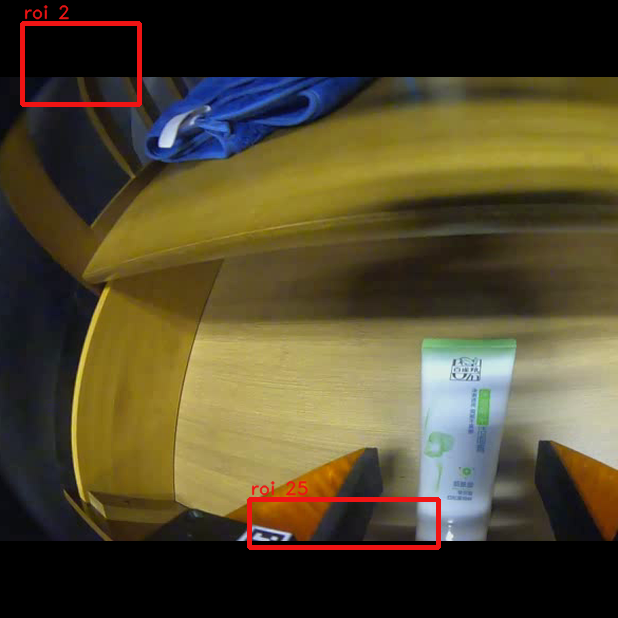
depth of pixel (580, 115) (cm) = 10.4
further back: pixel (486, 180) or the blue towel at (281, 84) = blue towel at (281, 84)
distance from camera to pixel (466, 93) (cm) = 15.4
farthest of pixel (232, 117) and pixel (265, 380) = pixel (265, 380)
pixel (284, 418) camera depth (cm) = 21.5
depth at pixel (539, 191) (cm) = 8.8
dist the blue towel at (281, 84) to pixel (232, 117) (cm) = 3.6
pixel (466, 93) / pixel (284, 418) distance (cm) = 25.5
